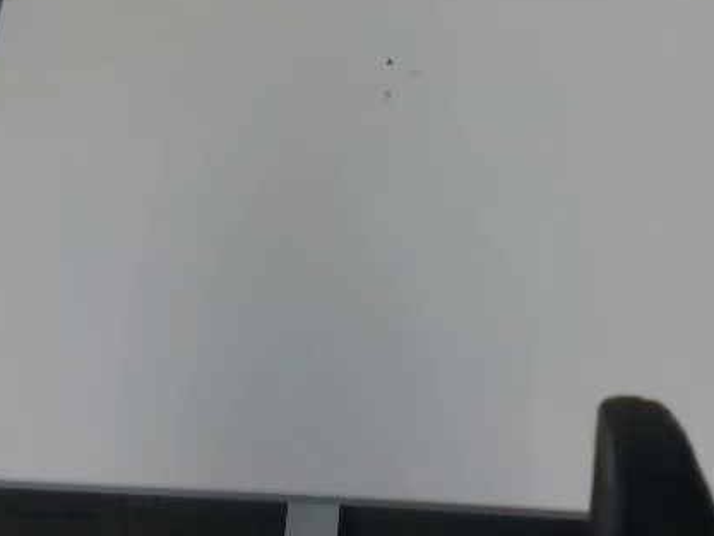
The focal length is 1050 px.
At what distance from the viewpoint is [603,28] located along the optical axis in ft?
1.852

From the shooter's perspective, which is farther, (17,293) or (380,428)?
(17,293)

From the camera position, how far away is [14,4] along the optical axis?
59.1cm

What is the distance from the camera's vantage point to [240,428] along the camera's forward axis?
0.487 metres

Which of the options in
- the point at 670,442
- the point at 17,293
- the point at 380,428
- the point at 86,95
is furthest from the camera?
the point at 86,95

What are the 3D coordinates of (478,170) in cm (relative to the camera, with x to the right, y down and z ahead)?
(6.2, -5.0, 53.4)

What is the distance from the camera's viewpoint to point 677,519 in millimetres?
96

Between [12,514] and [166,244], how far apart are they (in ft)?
2.730

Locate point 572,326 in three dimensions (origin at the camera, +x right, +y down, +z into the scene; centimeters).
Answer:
(10.3, 2.8, 49.7)

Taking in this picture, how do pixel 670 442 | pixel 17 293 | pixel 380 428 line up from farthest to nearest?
pixel 17 293, pixel 380 428, pixel 670 442

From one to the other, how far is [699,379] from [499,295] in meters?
0.100

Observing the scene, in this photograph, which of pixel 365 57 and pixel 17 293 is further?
pixel 365 57

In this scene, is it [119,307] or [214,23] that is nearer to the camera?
[119,307]

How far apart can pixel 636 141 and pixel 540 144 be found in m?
0.049

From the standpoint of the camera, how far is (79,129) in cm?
55.6

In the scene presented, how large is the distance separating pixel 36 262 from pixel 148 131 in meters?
0.089

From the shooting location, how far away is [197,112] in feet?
1.828

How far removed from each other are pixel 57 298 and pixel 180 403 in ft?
0.273

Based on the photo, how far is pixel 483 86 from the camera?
0.554 meters

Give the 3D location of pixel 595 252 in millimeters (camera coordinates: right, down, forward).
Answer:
(117, -8, 512)

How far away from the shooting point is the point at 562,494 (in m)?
0.467

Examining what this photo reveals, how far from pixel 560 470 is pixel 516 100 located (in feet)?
0.644

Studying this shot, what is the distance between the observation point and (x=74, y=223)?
535 millimetres
